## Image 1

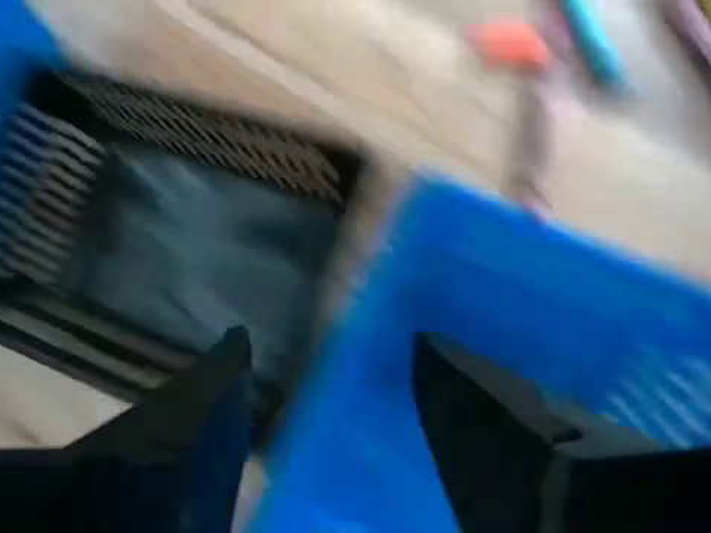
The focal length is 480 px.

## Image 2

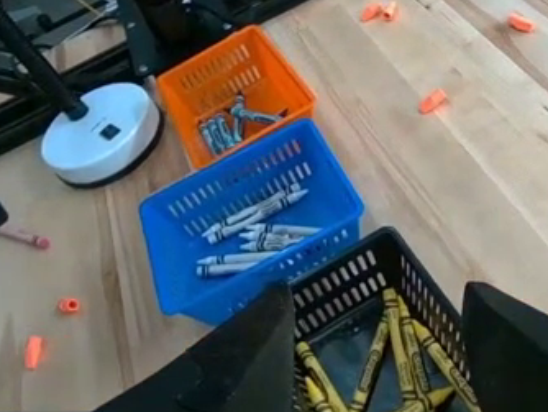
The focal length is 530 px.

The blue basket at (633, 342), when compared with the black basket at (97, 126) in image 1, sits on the right.
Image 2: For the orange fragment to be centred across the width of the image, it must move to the left.
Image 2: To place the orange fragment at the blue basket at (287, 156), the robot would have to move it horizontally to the left in the image.
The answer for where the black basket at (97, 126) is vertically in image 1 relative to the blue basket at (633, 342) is up.
